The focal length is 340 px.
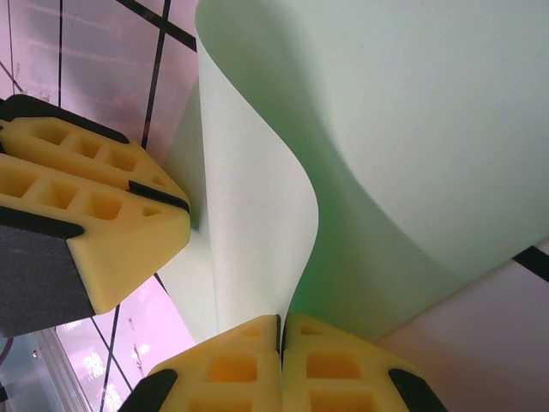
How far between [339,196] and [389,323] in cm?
3.2

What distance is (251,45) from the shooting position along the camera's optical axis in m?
0.095

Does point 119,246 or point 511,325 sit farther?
point 119,246

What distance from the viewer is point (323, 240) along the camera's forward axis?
3.55 inches

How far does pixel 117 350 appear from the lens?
0.211 meters

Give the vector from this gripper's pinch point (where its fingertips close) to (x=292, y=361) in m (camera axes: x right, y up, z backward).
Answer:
(0.002, 0.005, 0.027)

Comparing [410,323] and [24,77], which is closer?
[410,323]

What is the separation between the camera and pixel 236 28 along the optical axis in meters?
0.097

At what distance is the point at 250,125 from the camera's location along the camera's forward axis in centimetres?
9.8

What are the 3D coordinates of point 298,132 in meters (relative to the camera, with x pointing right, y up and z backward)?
(0.006, 0.020, -0.089)

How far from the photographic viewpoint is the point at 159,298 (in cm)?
15.9

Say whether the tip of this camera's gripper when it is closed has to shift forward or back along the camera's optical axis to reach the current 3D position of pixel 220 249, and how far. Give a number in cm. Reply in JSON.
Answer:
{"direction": "forward", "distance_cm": 2.3}

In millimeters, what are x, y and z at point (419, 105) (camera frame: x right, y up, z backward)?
(29, 21, -67)

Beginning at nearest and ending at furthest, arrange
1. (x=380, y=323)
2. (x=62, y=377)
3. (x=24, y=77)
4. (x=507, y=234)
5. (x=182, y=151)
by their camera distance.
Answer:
1. (x=507, y=234)
2. (x=380, y=323)
3. (x=182, y=151)
4. (x=24, y=77)
5. (x=62, y=377)

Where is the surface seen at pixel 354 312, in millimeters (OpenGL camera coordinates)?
(21, -27, -87)

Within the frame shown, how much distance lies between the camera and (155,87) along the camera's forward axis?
5.13 inches

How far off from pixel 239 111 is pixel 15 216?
2.56 inches

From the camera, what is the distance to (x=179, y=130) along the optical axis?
0.124 meters

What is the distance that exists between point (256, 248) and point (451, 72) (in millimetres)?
69

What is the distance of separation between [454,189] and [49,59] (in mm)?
236

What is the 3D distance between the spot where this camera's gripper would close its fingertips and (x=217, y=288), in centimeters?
3.8

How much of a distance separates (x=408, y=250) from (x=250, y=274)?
0.053 m

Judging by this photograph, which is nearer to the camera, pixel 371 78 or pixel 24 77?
pixel 371 78

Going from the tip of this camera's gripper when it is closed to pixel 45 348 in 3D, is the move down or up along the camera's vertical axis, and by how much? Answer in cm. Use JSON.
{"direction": "down", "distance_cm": 11.0}

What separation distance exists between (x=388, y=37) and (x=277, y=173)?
0.043 m

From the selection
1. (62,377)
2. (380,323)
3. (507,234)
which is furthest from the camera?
(62,377)

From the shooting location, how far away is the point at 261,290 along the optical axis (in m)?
0.107
